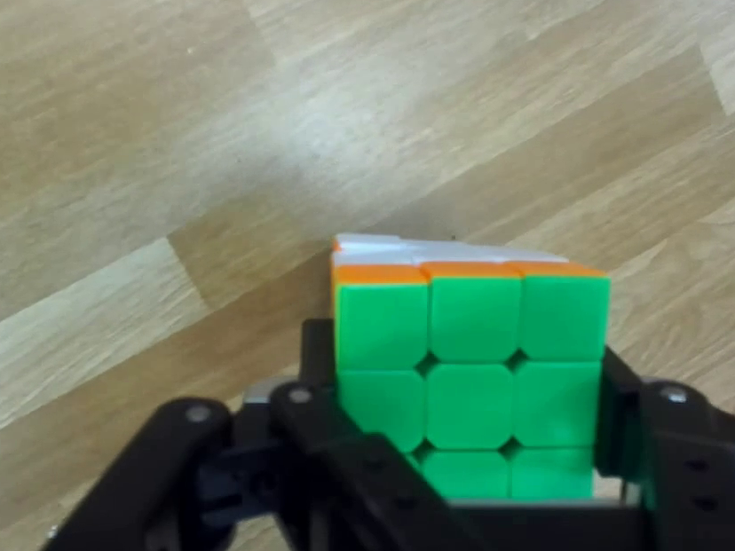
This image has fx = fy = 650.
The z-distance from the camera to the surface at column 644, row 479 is 0.103 m.
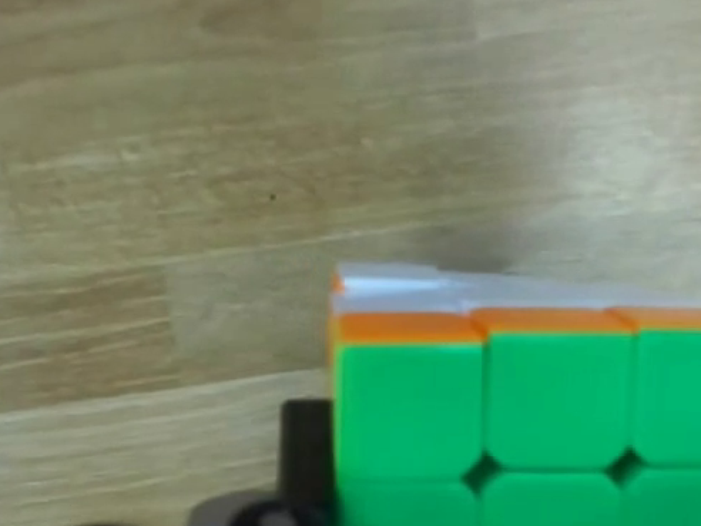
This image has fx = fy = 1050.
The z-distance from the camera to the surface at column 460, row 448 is 0.132 m.
